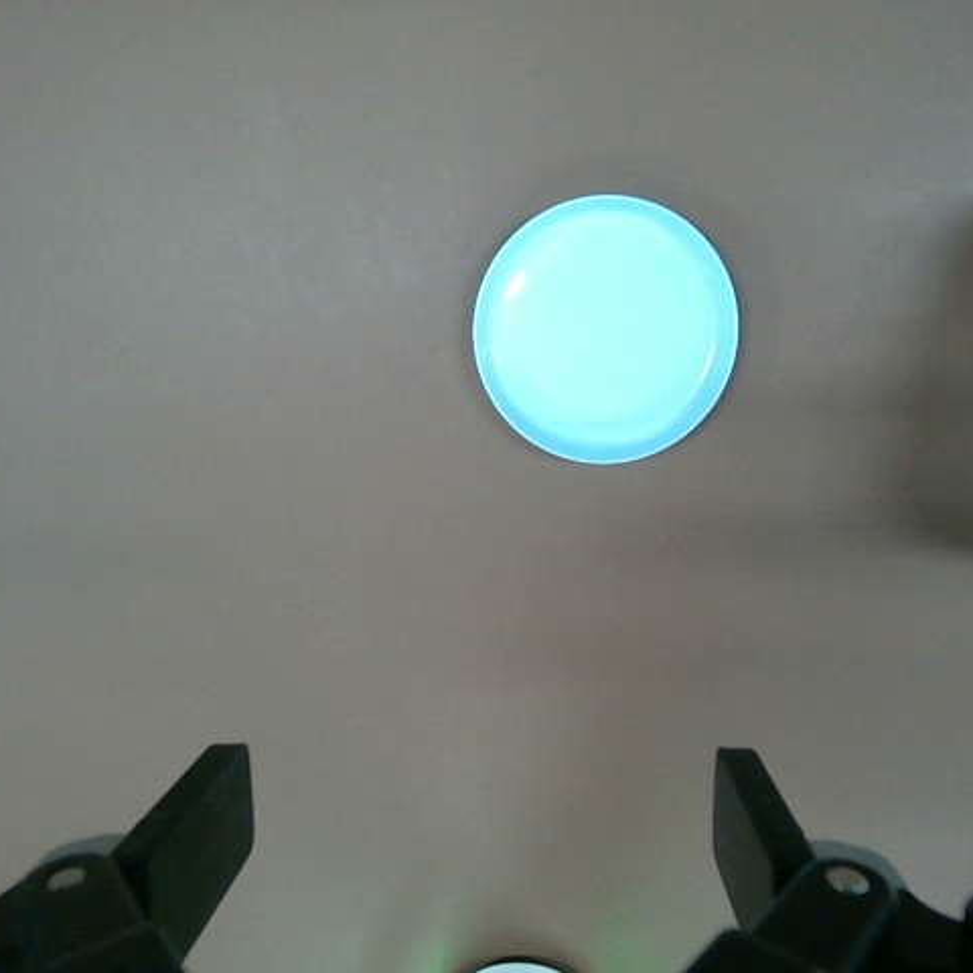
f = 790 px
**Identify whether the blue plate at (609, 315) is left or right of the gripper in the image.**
right

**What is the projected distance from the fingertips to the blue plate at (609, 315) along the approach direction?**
41.2 centimeters

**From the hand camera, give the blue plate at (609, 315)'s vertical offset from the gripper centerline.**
up 15.5 centimeters

